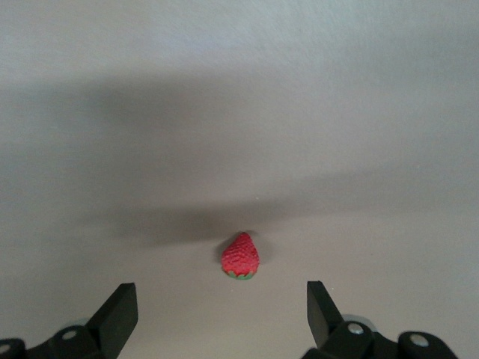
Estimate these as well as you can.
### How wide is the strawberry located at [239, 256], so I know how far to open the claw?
Approximately 32 mm.

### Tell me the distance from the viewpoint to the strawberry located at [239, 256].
Roughly 238 mm.

